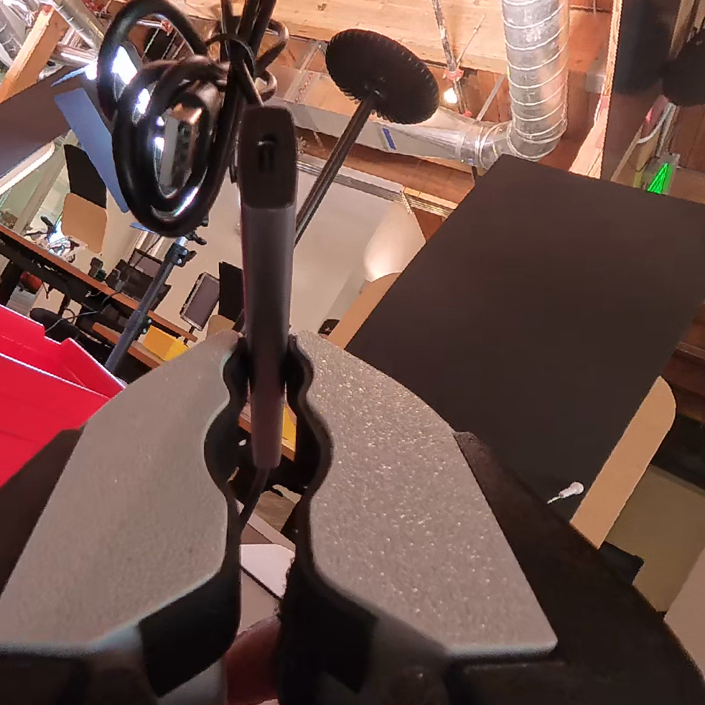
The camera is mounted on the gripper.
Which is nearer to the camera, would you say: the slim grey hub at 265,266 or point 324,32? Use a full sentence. Comparing how far the slim grey hub at 265,266 and point 324,32 are from the camera, the nearer is the slim grey hub at 265,266.
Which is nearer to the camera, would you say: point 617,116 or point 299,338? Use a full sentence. Comparing how far point 617,116 and point 299,338 are from the camera, the nearer is point 299,338.
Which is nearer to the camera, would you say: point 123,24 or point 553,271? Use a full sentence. Comparing how far point 123,24 and point 553,271 are from the camera, the nearer is point 123,24.
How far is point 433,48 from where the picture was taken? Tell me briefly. From the lens, point 433,48 is about 11.9 feet away.
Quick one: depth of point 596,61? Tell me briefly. Measured from the camera, point 596,61 is 10.8 feet away.
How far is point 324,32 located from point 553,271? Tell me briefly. As the crow flies, point 324,32 to point 553,271 is 12.8 feet.
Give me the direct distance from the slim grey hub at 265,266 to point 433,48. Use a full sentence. The actual distance between the slim grey hub at 265,266 and point 433,48 is close to 13.1 feet.
